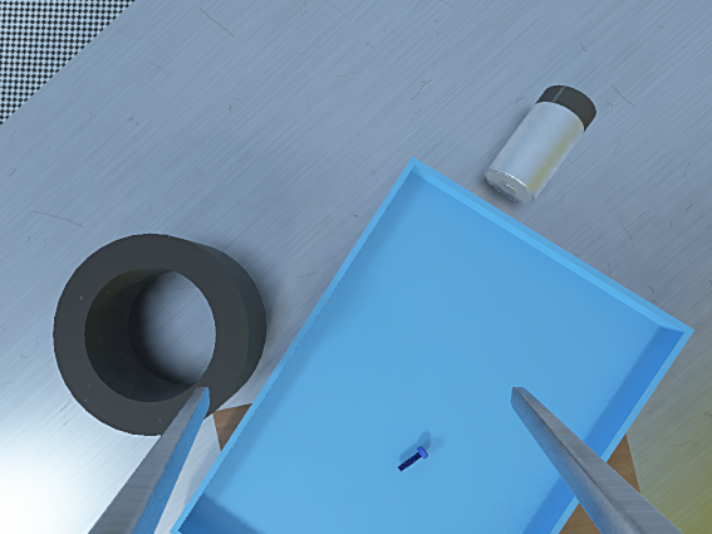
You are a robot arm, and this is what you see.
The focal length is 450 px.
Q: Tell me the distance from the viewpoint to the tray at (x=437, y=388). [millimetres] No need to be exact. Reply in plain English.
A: From the lens, the tray at (x=437, y=388) is about 286 mm away.
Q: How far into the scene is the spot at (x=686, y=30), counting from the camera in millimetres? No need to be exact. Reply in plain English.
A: From the lens, the spot at (x=686, y=30) is about 299 mm away.
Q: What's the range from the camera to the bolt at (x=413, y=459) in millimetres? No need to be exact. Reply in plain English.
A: Looking through the camera, the bolt at (x=413, y=459) is about 279 mm away.
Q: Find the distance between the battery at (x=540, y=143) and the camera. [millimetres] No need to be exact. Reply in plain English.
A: The battery at (x=540, y=143) appears at a camera distance of 263 mm.
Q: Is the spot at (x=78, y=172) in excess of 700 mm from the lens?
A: no
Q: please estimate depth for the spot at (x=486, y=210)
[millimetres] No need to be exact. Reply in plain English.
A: The camera is separated from the spot at (x=486, y=210) by 277 mm.
